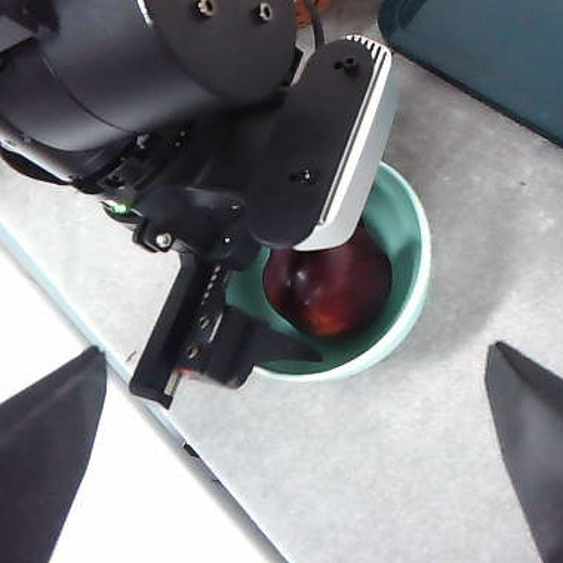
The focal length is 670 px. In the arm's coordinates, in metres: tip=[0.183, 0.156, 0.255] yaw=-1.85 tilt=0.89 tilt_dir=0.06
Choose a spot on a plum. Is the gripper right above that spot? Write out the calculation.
Plum: pixel (328, 285)
Spot straight below the gripper: (481, 468)
Gap right in the picture ≈ -0.050 m
Gap up in the picture ≈ 0.074 m
Picture right, in the arm's axes = (cos(yaw), sin(yaw)) = (cos(-1.85), sin(-1.85)) = (-0.276, -0.961)
Picture up, in the arm's axes = (-sin(yaw), cos(yaw)) = (0.961, -0.276)
Move = gap right × picture right + gap up × picture up = -0.050 × (-0.276, -0.961) + 0.074 × (0.961, -0.276) = (0.085, 0.028) m
New position = tip + move = (0.183, 0.156) + (0.085, 0.028) = (0.268, 0.184) m
Length of the move = √(0.085² + 0.028²) = 0.089 m
Lined up (within 0.02 m)? 0.089 ≥ 0.02, so no
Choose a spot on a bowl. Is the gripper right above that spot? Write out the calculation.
Bowl: pixel (411, 254)
Spot straight below the gripper: (481, 468)
Gap right in the picture ≈ -0.015 m
Gap up in the picture ≈ 0.091 m
Picture right, in the arm's axes = (cos(yaw), sin(yaw)) = (cos(-1.85), sin(-1.85)) = (-0.276, -0.961)
Picture up, in the arm's axes = (-sin(yaw), cos(yaw)) = (0.961, -0.276)
Move = gap right × picture right + gap up × picture up = -0.015 × (-0.276, -0.961) + 0.091 × (0.961, -0.276) = (0.092, -0.011) m
New position = tip + move = (0.183, 0.156) + (0.092, -0.011) = (0.275, 0.145) m
Length of the move = √(0.092² + (-0.011)²) = 0.093 m
Lined up (within 0.02 m)? 0.093 ≥ 0.02, so no
